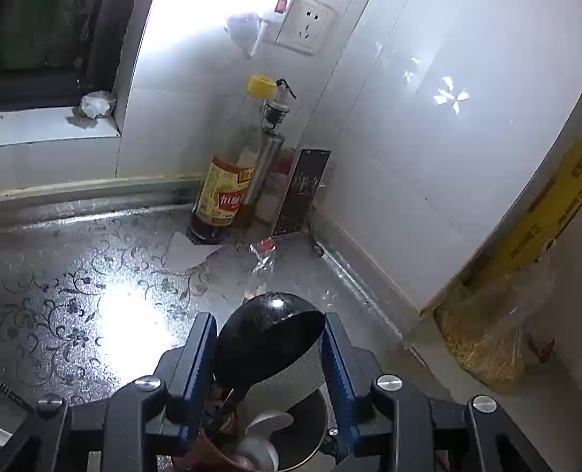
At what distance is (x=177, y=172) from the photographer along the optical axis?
0.487 m

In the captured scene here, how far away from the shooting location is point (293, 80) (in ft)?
1.624

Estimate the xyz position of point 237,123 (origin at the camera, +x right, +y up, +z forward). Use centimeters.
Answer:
(-6.5, 14.1, 38.8)

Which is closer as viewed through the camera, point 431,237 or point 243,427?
point 243,427

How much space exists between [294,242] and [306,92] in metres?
0.266

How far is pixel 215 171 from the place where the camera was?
0.413 meters

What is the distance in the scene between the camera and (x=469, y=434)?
0.058 meters

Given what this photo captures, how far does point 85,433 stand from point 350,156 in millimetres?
543

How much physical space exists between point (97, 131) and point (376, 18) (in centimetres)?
46.8

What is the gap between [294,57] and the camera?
45.9 centimetres

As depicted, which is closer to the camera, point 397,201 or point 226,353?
point 226,353

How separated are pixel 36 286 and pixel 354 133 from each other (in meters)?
0.523

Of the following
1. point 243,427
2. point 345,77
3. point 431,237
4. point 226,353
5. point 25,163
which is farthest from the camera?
point 345,77

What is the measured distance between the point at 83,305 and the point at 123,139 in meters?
0.225

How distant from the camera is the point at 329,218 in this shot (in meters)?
0.592

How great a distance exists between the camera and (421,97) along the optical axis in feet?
1.430

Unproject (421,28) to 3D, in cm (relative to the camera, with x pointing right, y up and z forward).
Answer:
(20.8, 31.8, 40.2)

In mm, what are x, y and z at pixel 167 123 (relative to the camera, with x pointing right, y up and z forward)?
(-170, 158, 416)

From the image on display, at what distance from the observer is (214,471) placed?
0.567 ft

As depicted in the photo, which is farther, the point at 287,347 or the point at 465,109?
the point at 465,109

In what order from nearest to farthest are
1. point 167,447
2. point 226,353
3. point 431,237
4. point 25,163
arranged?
1. point 167,447
2. point 226,353
3. point 25,163
4. point 431,237

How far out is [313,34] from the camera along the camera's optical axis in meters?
0.440

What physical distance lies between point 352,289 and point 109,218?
1.333ft
